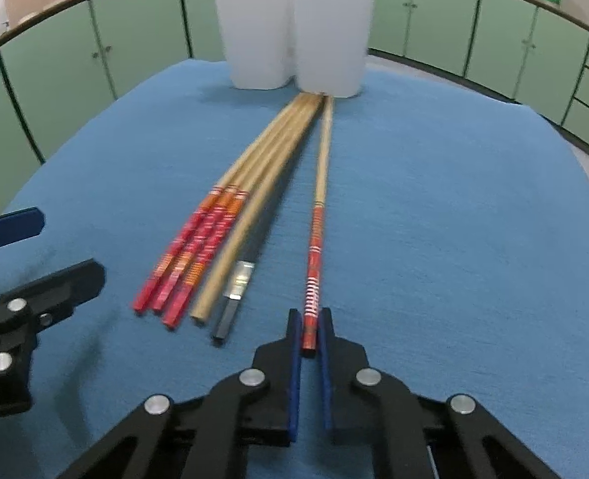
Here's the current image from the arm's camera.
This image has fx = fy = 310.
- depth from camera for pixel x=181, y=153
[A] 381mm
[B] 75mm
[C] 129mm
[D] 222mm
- [D] 222mm
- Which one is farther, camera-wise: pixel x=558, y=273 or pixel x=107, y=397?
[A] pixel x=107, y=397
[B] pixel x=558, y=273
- [B] pixel x=558, y=273
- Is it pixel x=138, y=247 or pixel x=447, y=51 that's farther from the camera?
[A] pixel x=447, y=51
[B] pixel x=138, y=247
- [A] pixel x=447, y=51
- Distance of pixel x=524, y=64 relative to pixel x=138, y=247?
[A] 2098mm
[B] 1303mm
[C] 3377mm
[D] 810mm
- [A] 2098mm
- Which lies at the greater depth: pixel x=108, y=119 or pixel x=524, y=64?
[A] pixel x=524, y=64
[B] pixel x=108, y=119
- [A] pixel x=524, y=64
